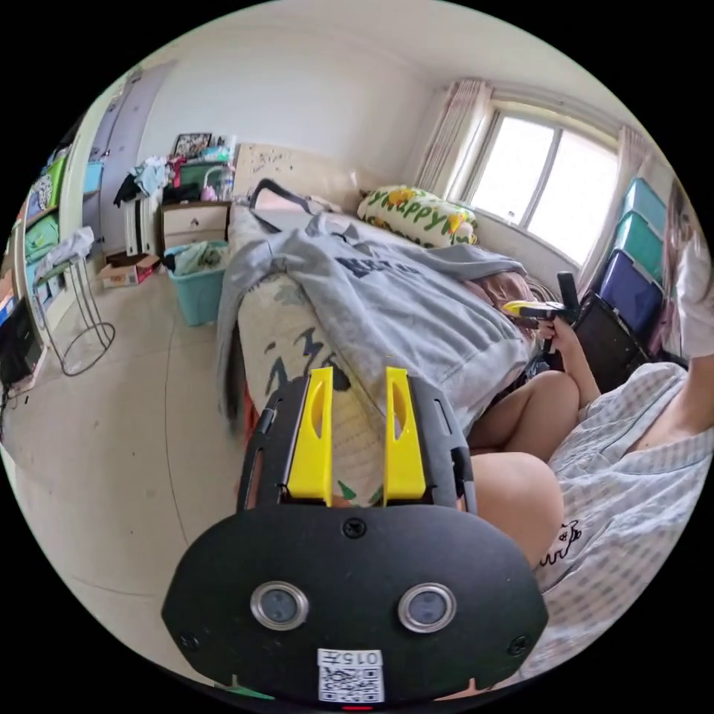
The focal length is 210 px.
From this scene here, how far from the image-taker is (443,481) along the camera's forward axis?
62 millimetres

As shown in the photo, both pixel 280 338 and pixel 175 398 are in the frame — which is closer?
pixel 280 338

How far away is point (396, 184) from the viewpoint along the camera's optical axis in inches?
78.82

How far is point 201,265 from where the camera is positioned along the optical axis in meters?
0.723

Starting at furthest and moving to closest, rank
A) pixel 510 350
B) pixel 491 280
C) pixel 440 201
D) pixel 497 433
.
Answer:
pixel 440 201 > pixel 491 280 > pixel 497 433 > pixel 510 350

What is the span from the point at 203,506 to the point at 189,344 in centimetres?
66.4

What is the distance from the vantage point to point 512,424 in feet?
1.494

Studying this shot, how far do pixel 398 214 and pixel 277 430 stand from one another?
77.62 inches

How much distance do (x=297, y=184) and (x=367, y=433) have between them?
2.347m

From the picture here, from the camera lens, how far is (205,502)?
39.2 centimetres

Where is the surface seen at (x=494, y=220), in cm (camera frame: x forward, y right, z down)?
(144.1, 125.4, -134.7)

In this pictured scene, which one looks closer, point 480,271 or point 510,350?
point 510,350

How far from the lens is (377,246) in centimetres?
67.9

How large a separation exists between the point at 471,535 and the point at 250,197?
183.2cm

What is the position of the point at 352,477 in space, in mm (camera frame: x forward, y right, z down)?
(164, -7, 97)

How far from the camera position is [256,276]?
326mm

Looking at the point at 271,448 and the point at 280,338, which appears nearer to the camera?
the point at 271,448

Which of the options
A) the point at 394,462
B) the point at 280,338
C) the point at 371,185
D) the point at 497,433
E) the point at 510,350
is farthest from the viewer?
the point at 371,185

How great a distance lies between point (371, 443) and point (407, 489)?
0.111 m

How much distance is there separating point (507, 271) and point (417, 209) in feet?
3.785

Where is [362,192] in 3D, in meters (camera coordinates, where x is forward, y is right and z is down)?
(1.791, 0.021, -1.837)

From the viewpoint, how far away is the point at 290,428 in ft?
0.265

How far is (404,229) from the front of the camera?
1.550 metres
